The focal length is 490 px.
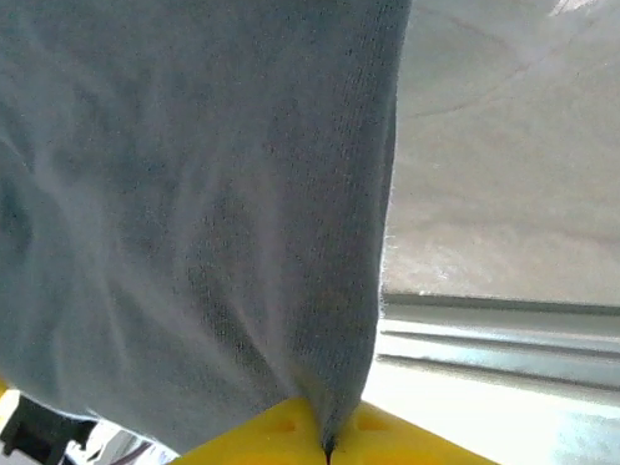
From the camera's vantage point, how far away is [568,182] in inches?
5.31

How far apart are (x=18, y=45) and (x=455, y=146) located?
163 mm

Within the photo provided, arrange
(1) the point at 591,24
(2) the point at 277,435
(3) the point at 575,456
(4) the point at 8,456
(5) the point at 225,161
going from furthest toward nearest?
(4) the point at 8,456 > (3) the point at 575,456 > (5) the point at 225,161 > (1) the point at 591,24 > (2) the point at 277,435

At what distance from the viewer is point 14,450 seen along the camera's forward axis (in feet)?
1.391

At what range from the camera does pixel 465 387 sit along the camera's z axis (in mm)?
277

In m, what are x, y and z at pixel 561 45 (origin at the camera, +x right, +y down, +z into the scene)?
(0.055, -0.041, 0.107)

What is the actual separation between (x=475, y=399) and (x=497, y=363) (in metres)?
0.056

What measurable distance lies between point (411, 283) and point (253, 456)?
158 mm

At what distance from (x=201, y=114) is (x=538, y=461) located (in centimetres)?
31.0

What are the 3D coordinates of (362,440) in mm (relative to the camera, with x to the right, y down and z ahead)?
(8, 31, 72)

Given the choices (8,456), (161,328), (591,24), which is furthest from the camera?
(8,456)

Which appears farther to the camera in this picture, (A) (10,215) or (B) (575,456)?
(B) (575,456)

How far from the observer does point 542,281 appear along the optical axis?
17.4 centimetres

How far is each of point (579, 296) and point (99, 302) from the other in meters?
0.180

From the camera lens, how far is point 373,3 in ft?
0.334

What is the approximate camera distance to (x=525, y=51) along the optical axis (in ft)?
0.366

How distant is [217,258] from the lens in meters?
0.142

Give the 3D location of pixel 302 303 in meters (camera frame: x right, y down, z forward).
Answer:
(-0.002, 0.015, 0.102)

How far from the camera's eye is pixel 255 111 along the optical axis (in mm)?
129

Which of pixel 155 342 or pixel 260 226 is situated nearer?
pixel 260 226

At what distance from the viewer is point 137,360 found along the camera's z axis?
177 millimetres

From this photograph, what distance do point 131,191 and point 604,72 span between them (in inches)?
5.74

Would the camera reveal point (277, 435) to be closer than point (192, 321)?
Yes
